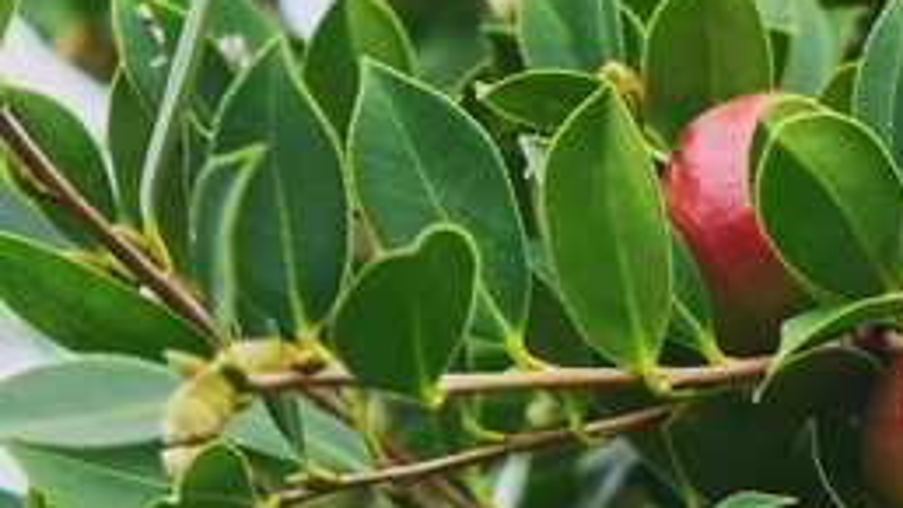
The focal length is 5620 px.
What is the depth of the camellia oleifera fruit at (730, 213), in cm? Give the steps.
Edges: (713, 105), (744, 353)
Physical size: about 3.3 cm
Size in pixels = sqrt((744 - 713)^2 + (353 - 105)^2) = 250 px
Distance = focal length * physical size / size in pixels = 5620 * 3.3 / 250 = 74.2 cm
